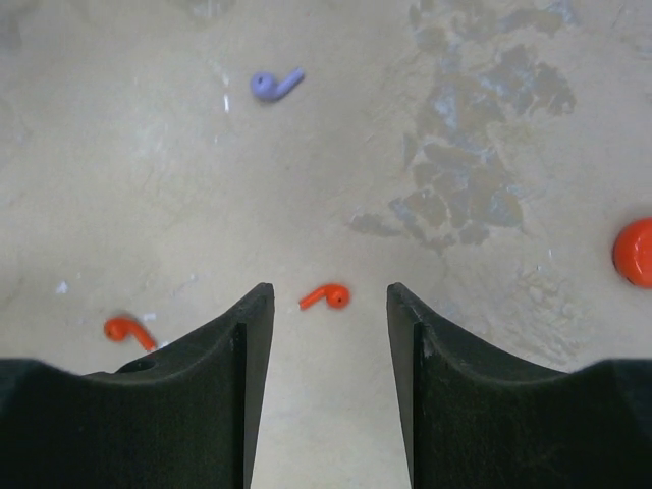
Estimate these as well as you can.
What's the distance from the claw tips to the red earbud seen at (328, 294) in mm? 102 millimeters.
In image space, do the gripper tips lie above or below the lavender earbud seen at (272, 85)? Below.
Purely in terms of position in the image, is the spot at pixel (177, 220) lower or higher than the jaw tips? Higher.
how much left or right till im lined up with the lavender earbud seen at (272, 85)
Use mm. Left 34 millimeters.
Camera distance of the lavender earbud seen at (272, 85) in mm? 236 millimeters.
